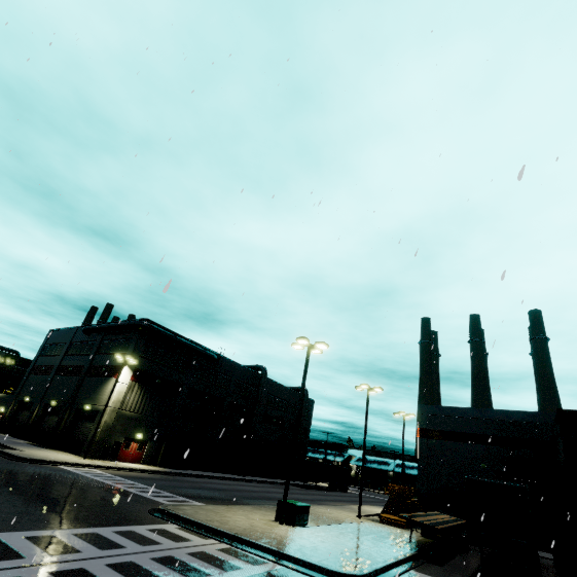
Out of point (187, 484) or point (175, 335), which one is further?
point (175, 335)

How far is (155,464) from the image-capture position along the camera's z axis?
3747 centimetres

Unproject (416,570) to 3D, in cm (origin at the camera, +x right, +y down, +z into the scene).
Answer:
(550, 1223, 1345)

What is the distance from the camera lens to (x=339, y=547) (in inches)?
544

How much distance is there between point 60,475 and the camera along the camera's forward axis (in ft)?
70.4

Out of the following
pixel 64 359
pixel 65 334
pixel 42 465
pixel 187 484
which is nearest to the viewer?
pixel 42 465

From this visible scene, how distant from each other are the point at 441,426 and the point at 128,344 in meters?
36.1

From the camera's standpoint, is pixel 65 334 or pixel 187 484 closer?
pixel 187 484

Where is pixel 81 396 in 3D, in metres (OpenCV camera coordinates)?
(-23.62, 12.76, 38.40)

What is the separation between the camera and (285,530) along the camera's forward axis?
15.4 m

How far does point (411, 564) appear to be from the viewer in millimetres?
14062

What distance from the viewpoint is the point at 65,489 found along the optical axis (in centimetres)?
1754

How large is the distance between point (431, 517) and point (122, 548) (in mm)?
17426

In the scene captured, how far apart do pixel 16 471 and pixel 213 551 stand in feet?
54.1

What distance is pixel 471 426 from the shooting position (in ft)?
105

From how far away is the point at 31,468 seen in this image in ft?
73.1

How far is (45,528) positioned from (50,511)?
251cm

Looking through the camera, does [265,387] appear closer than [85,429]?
No

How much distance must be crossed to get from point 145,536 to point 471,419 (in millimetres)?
31957

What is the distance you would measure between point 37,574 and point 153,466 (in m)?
33.5

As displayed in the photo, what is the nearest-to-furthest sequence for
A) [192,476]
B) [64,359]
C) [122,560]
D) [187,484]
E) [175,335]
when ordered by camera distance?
[122,560] → [187,484] → [192,476] → [175,335] → [64,359]

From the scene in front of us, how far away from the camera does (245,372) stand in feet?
169

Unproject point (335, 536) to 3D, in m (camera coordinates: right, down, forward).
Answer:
(2.43, 12.74, 16.14)
